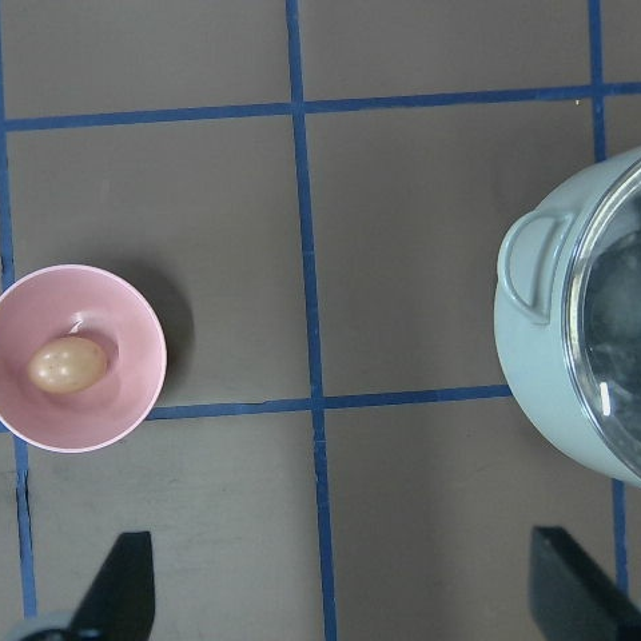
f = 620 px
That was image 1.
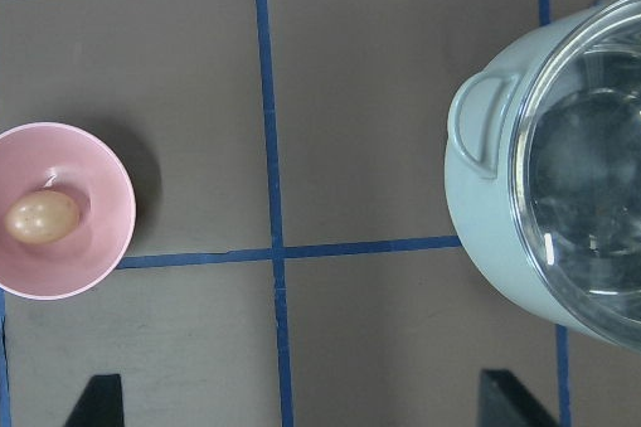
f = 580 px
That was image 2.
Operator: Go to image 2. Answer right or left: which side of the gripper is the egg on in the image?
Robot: Left.
